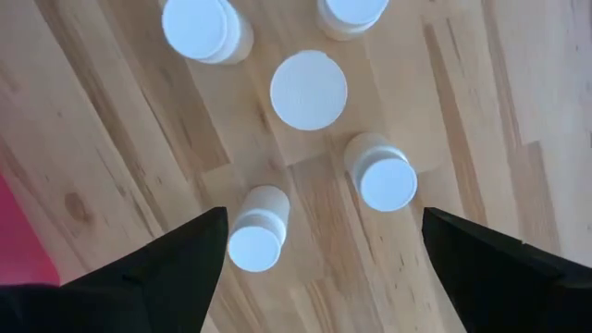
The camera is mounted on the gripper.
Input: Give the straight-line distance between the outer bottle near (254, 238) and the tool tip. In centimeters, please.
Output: 10.2 cm
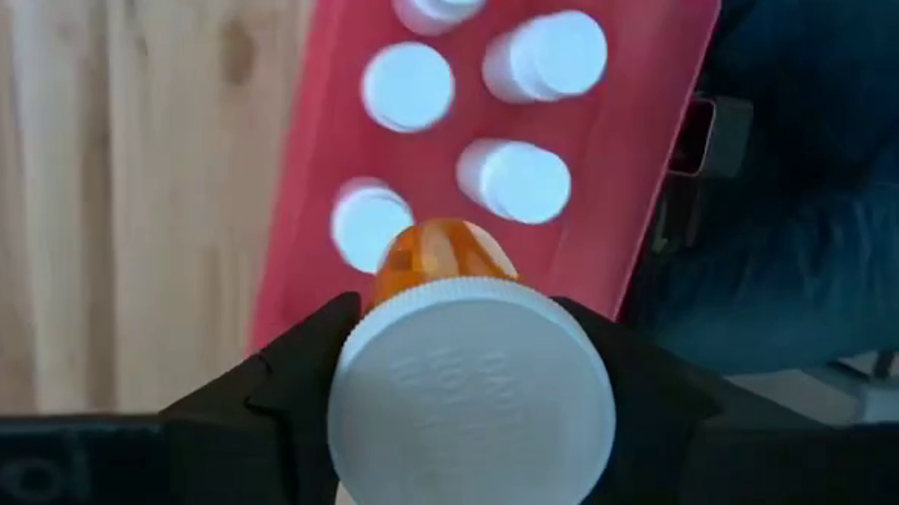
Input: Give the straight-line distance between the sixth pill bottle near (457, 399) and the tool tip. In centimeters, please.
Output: 4.0 cm
